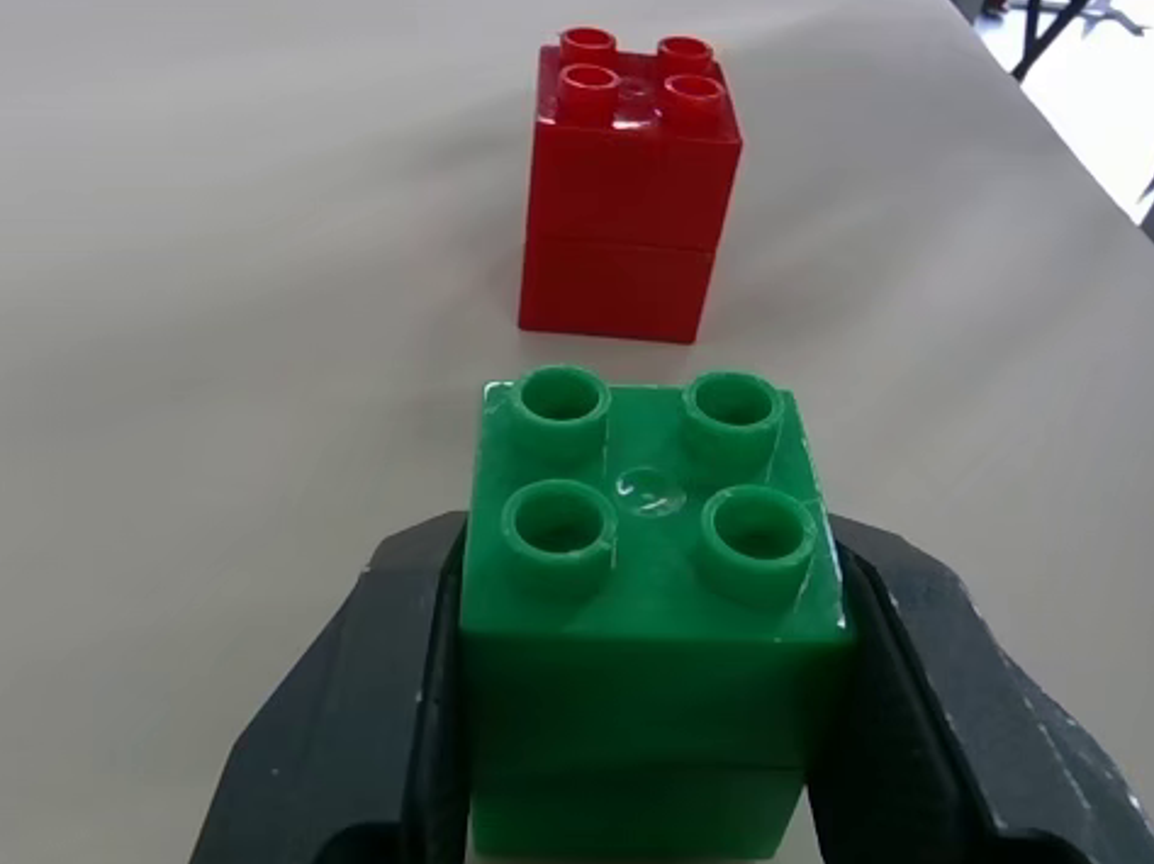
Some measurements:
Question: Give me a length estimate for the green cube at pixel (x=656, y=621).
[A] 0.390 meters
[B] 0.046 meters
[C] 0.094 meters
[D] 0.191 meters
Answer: B

